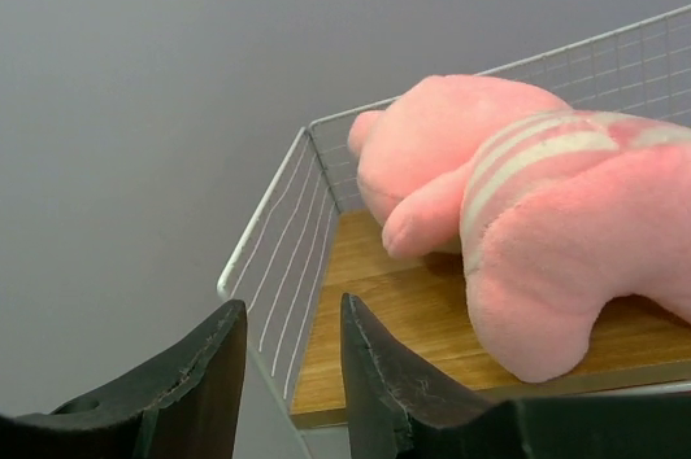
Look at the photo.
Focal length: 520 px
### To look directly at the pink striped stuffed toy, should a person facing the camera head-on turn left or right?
left

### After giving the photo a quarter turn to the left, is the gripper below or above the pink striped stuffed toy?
below

